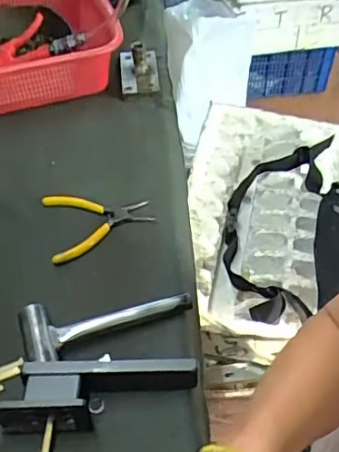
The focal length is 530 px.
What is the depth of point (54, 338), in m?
0.552
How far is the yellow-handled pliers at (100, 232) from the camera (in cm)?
66.2
